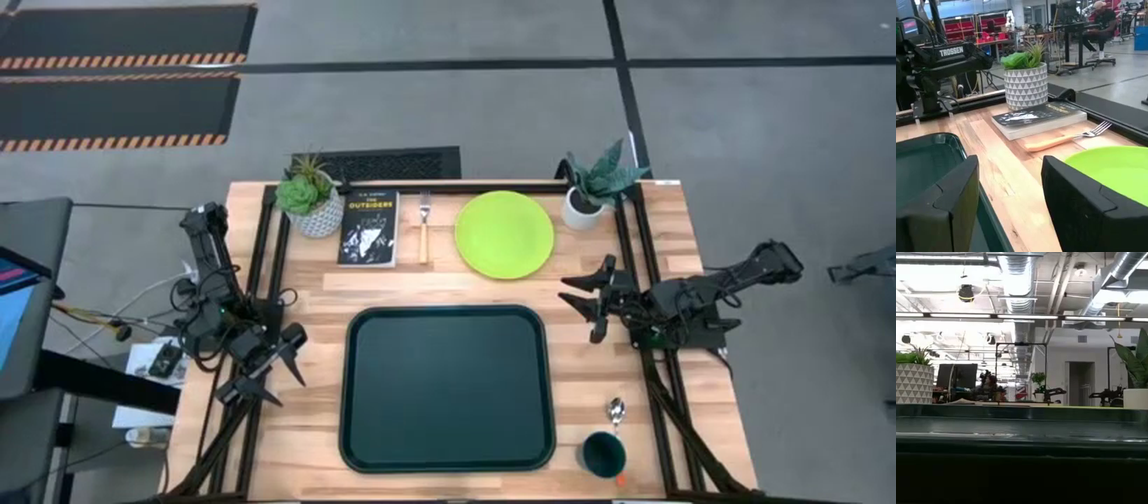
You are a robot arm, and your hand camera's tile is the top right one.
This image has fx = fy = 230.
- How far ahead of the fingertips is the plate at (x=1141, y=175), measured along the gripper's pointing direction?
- 8.3 in ahead.
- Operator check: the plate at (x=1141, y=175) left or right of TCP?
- Right for the plate at (x=1141, y=175).
